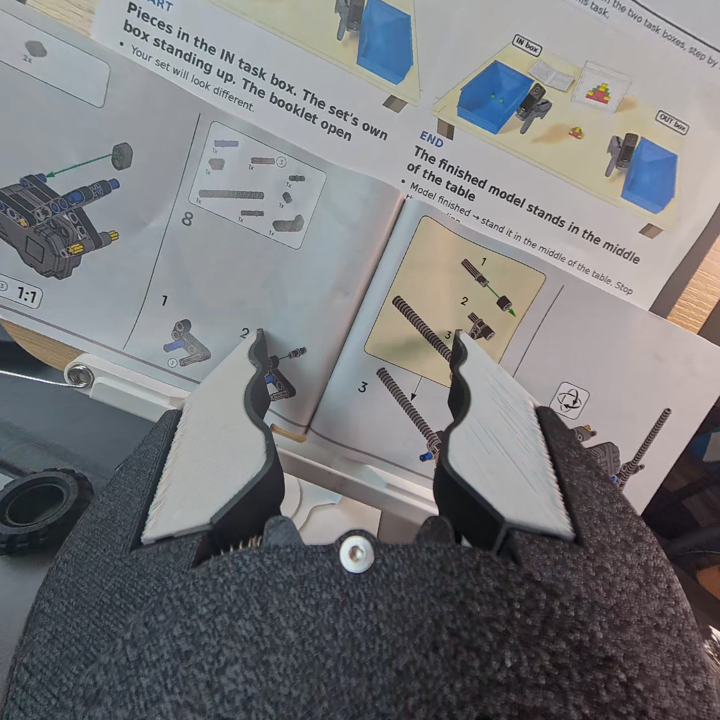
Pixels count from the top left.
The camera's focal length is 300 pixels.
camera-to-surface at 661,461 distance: 16.0 cm.
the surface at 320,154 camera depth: 13.3 cm.
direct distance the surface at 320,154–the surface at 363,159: 1.9 cm.
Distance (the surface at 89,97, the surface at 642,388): 28.3 cm.
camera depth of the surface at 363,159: 13.5 cm.
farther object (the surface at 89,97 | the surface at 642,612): The surface at 89,97.
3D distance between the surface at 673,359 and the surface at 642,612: 15.8 cm.
